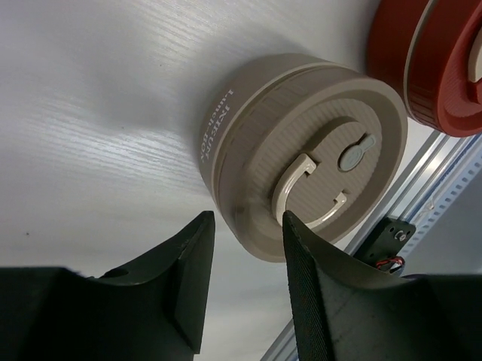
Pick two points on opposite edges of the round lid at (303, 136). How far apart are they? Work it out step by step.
Real span: about 10.8 cm
Edge pixels: (256, 256), (332, 63)
Span in the image = sqrt((332 - 256)^2 + (256 - 63)^2) = 207 px
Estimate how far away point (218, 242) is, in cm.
24.5
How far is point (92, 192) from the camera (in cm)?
17.5
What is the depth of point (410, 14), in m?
0.163
